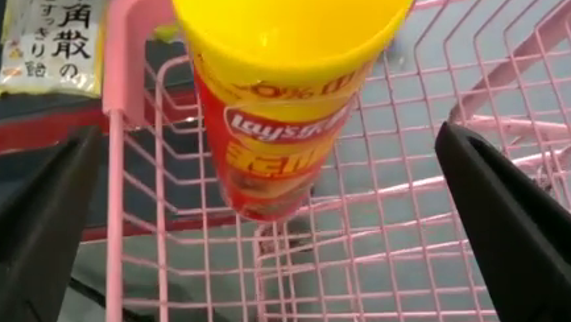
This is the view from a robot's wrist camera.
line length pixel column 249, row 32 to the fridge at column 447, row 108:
no fridge in this image
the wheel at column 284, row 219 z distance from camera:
no wheel in this image
pixel column 41, row 5–pixel column 38, row 34 distance:
0.039 meters
distance camera to pixel column 253, row 25:
0.110 meters
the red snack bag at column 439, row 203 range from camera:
red snack bag not visible
can pixel:
column 290, row 86
